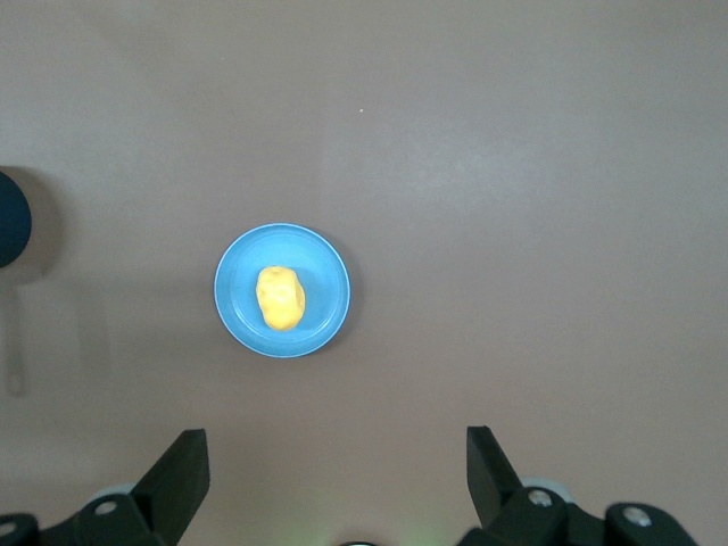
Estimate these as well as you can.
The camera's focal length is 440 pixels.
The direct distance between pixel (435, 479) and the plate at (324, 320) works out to 314 millimeters.
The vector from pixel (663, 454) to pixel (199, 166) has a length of 838 millimeters.
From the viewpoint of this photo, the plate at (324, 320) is 659 millimeters away.
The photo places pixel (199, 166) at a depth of 643 millimeters.
